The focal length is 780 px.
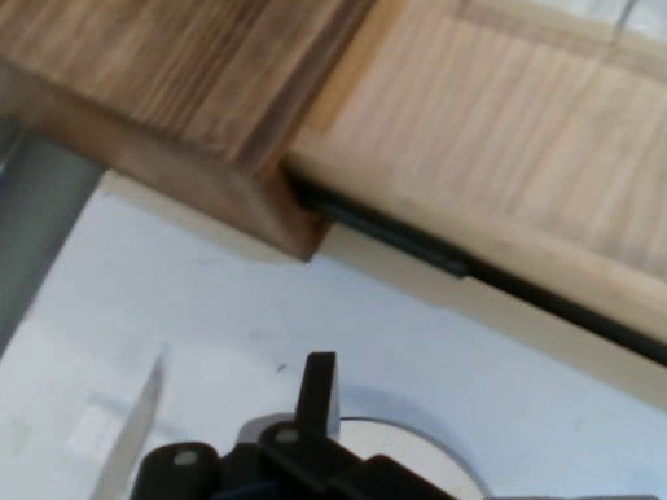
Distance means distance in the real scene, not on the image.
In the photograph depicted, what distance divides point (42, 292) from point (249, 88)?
0.236 meters

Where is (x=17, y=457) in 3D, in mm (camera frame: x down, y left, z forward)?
(133, 202, 517)

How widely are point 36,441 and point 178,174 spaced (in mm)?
197

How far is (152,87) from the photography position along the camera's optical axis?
441mm

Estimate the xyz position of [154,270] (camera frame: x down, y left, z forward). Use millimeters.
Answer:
(14, 124, 551)

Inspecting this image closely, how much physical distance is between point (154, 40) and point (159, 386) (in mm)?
219

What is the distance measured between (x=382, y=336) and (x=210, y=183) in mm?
146

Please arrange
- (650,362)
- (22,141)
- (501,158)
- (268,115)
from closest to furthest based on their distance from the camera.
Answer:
(268,115)
(650,362)
(501,158)
(22,141)

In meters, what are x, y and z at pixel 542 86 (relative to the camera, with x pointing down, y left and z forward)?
(-0.111, -0.141, 0.526)

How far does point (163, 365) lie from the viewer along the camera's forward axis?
0.523 m

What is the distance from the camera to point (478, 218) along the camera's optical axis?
0.411 m

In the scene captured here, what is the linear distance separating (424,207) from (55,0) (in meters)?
0.255

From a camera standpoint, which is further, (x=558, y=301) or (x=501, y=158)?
(x=501, y=158)

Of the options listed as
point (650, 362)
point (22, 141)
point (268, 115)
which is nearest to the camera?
point (268, 115)

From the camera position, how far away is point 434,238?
448 mm

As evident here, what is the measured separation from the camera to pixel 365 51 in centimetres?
55.9

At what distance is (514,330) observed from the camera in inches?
19.27

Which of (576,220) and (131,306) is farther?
(131,306)

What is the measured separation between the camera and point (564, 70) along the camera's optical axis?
0.527 m

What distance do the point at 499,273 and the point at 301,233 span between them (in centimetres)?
13.1

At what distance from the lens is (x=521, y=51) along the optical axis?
1.767 ft

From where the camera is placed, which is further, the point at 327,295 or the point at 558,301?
the point at 327,295

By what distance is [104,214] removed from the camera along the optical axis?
0.576 m
